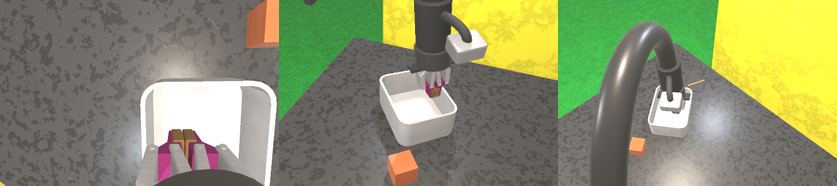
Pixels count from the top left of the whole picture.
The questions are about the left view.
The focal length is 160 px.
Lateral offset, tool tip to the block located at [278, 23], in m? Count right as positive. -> +0.089
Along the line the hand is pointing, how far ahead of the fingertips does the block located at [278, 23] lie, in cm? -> 3.7
